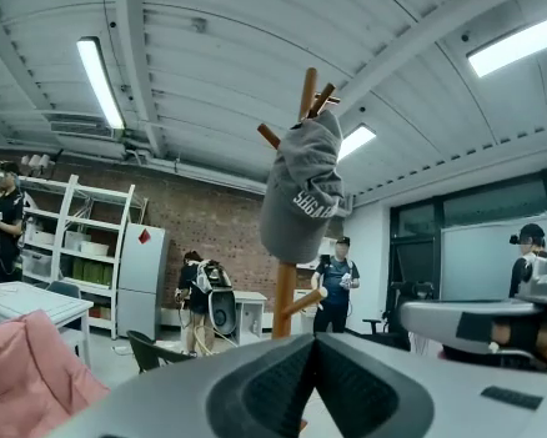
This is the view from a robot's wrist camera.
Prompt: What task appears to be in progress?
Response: Handling a cap on a coat stand

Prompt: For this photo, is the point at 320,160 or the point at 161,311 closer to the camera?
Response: the point at 320,160

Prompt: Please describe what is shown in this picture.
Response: A grey cap with white lettering hangs on a wooden stand in front of a gripper, in a workspace with several people, white shelving and a brick wall.

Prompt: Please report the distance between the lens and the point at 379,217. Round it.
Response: 3.1 m

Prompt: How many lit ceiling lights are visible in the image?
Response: Three lit ceiling lights are visible.

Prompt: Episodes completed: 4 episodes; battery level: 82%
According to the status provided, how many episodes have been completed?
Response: The status indicates that 4 episodes have been completed.

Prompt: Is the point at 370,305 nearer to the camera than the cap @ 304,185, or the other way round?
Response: the cap @ 304,185

